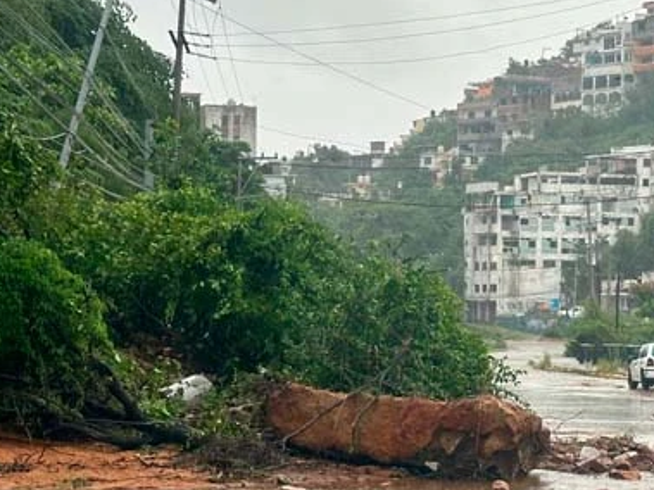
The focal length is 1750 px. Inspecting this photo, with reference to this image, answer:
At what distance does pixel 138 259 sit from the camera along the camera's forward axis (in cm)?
2950

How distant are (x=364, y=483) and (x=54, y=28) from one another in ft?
129

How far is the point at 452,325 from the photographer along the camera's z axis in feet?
85.3

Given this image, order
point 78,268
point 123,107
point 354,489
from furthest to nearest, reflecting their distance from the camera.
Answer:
point 123,107 > point 78,268 > point 354,489

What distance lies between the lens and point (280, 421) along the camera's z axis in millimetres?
23513

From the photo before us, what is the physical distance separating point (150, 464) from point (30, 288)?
273cm

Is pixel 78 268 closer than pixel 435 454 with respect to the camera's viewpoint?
No

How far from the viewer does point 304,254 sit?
3044 cm

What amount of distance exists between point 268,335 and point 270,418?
5.07 metres

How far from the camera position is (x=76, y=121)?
117 feet

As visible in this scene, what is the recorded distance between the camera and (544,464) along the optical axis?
81.1 feet

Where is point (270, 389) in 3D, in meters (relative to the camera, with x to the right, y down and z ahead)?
(-0.77, 1.96, 23.98)

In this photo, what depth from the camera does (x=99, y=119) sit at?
5015cm

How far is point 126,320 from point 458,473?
30.0ft

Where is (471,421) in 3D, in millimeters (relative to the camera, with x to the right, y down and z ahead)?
(1851, 2259, 22328)

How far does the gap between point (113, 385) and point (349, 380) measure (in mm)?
3312

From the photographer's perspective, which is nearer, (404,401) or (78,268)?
(404,401)

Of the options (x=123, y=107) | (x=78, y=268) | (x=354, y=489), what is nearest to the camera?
(x=354, y=489)

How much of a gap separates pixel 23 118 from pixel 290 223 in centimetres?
1233

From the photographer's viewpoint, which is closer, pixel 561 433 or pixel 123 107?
pixel 561 433

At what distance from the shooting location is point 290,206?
1522 inches

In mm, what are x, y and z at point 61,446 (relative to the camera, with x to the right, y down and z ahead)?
(-3478, 2632, 23237)

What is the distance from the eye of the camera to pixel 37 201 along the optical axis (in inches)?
1059
